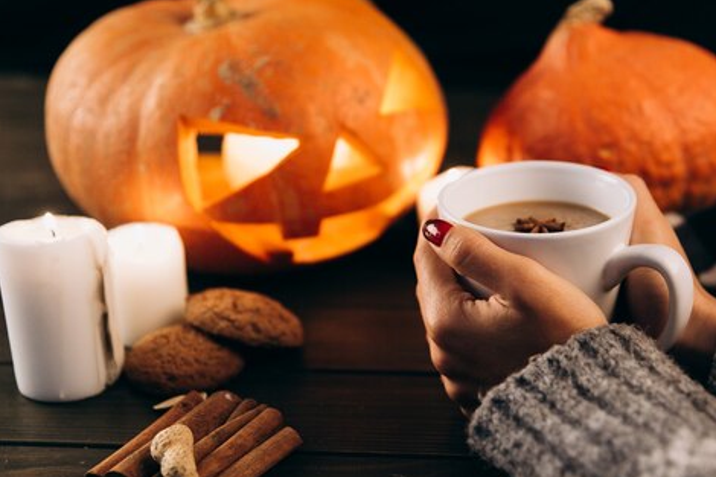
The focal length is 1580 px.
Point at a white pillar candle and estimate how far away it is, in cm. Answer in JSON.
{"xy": [55, 307], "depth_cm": 82.7}
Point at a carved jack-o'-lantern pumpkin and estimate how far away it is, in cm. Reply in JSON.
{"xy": [247, 121], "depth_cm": 95.2}
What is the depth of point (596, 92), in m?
1.054
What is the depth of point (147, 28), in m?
1.022
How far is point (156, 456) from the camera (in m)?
0.770
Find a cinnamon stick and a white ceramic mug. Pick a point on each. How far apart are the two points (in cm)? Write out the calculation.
Cinnamon stick: pixel (147, 465), depth: about 77.2 cm
White ceramic mug: pixel (578, 246), depth: about 75.5 cm
Difference in the image plane: about 23.6 cm
Depth difference = 77.2 - 75.5 = 1.7 cm
Distance = sqrt(difference in the image plane^2 + depth difference^2) = sqrt(23.6^2 + 1.7^2) = 23.7 cm
